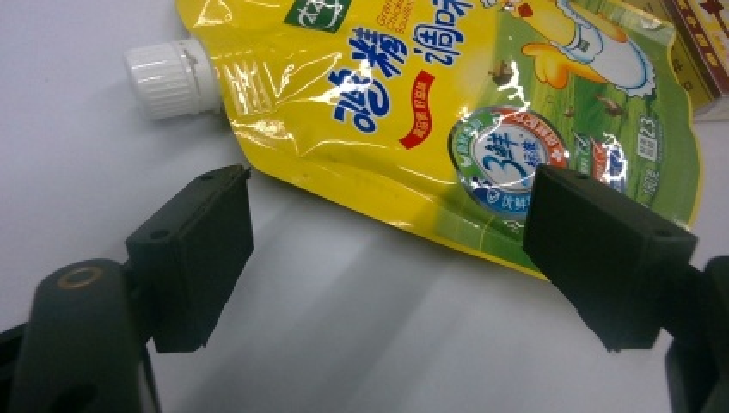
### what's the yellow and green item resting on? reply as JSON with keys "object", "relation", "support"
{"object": "yellow and green pouch", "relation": "on", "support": "white surface"}

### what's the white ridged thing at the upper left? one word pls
cap

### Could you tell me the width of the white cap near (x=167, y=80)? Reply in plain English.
The white cap near (x=167, y=80) measures 21 mm across.

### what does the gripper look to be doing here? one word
grasping

